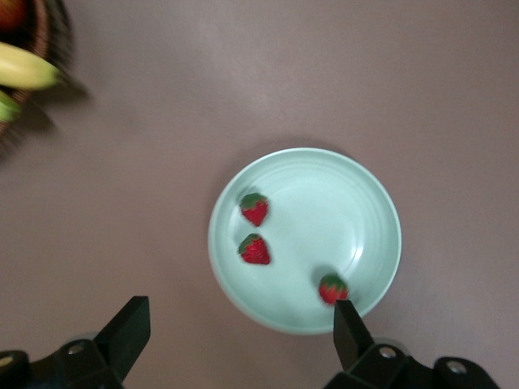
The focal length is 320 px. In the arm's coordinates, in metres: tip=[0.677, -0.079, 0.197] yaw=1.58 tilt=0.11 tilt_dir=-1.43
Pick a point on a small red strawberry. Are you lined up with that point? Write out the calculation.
Small red strawberry: at (253, 250)
Where the gripper would land: (271, 235)
Gap right in the picture ≈ -0.017 m
Gap up in the picture ≈ -0.012 m
Picture right, in the arm's axes = (cos(yaw), sin(yaw)) = (cos(1.58), sin(1.58)) = (-0.009, 1.000)
Picture up, in the arm's axes = (-sin(yaw), cos(yaw)) = (-1.000, -0.009)
Move = gap right * picture right + gap up * picture up = -0.017 * (-0.009, 1.000) + (-0.012) * (-1.000, -0.009) = (0.012, -0.017) m
Goal = tip + move = (0.677, -0.079) + (0.012, -0.017) = (0.689, -0.096) m
Distance to move = sqrt(0.012^2 + (-0.017)^2) = 0.021 m
Lined up (within 0.02 m)? 0.021 >= 0.02, so no
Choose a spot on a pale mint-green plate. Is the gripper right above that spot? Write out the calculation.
Pale mint-green plate: at (330, 222)
Where the gripper would land: (271, 235)
Gap right in the picture ≈ 0.066 m
Gap up in the picture ≈ 0.015 m
Picture right, in the arm's axes = (cos(yaw), sin(yaw)) = (cos(1.58), sin(1.58)) = (-0.009, 1.000)
Picture up, in the arm's axes = (-sin(yaw), cos(yaw)) = (-1.000, -0.009)
Move = gap right * picture right + gap up * picture up = 0.066 * (-0.009, 1.000) + 0.015 * (-1.000, -0.009) = (-0.016, 0.066) m
Goal = tip + move = (0.677, -0.079) + (-0.016, 0.066) = (0.661, -0.013) m
Distance to move = sqrt((-0.016)^2 + 0.066^2) = 0.068 m
Lined up (within 0.02 m)? 0.068 >= 0.02, so no
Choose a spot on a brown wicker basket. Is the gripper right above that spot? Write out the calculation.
Brown wicker basket: at (33, 38)
Where the gripper would land: (271, 235)
Gap right in the picture ≈ -0.257 m
Gap up in the picture ≈ 0.224 m
Picture right, in the arm's axes = (cos(yaw), sin(yaw)) = (cos(1.58), sin(1.58)) = (-0.009, 1.000)
Picture up, in the arm's axes = (-sin(yaw), cos(yaw)) = (-1.000, -0.009)
Move = gap right * picture right + gap up * picture up = -0.257 * (-0.009, 1.000) + 0.224 * (-1.000, -0.009) = (-0.222, -0.259) m
Goal = tip + move = (0.677, -0.079) + (-0.222, -0.259) = (0.455, -0.338) m
Distance to move = sqrt((-0.222)^2 + (-0.259)^2) = 0.341 m
Lined up (within 0.02 m)? 0.341 >= 0.02, so no
